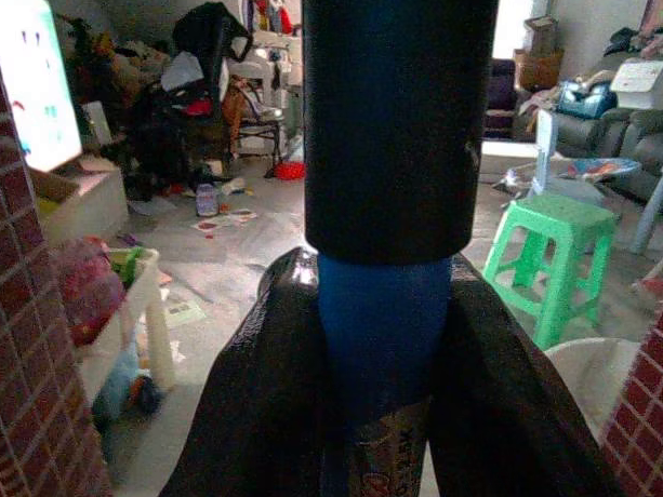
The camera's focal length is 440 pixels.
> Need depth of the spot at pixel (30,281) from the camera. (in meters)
I'd say 0.480 meters.
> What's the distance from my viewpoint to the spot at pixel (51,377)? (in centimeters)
About 51.9 centimeters.
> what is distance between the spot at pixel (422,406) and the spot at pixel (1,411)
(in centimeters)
~51.1 centimeters
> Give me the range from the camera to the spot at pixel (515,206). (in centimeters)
Looks like 134.1 centimeters.
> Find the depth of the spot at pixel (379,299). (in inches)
It's 2.4 inches away.
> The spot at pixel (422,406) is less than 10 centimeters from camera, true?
yes
